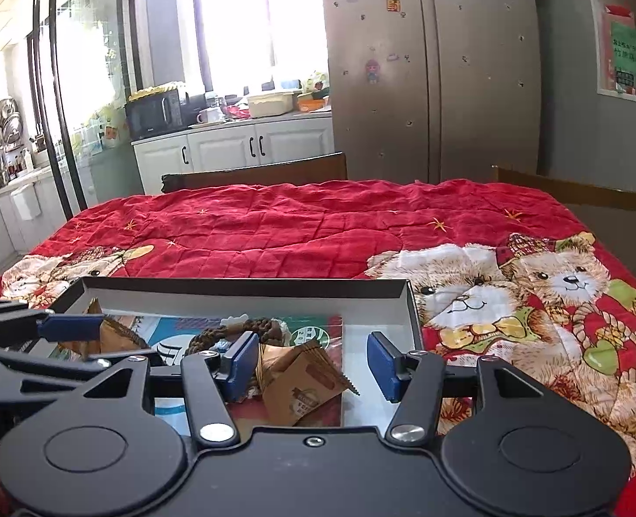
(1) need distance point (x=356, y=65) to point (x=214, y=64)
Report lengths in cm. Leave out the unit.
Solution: 135.4
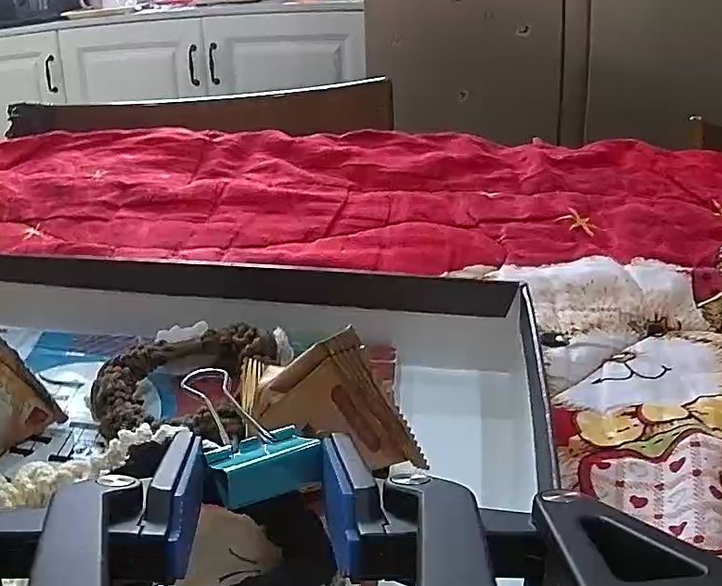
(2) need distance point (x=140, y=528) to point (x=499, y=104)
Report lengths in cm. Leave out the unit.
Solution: 132.9
